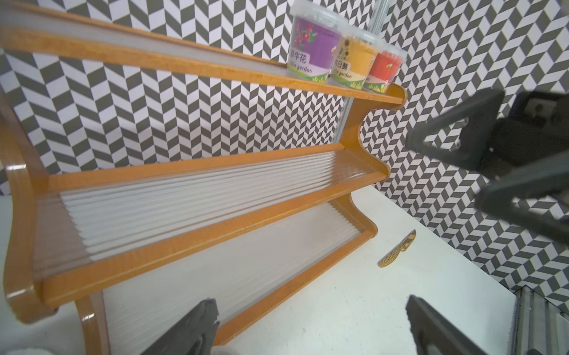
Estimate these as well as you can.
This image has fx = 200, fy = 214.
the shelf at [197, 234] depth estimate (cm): 19.5
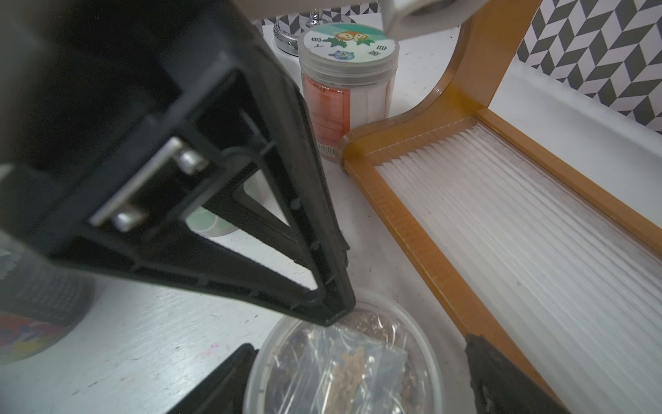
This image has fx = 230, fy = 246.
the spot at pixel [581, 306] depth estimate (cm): 16.4
